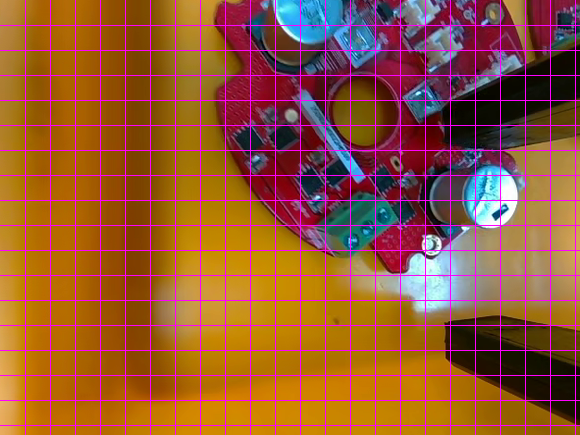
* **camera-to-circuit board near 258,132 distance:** 100mm
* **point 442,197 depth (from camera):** 103mm
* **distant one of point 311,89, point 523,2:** point 523,2
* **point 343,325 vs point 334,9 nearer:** point 334,9
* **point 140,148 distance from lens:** 92mm
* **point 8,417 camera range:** 79mm
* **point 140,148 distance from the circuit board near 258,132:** 29mm
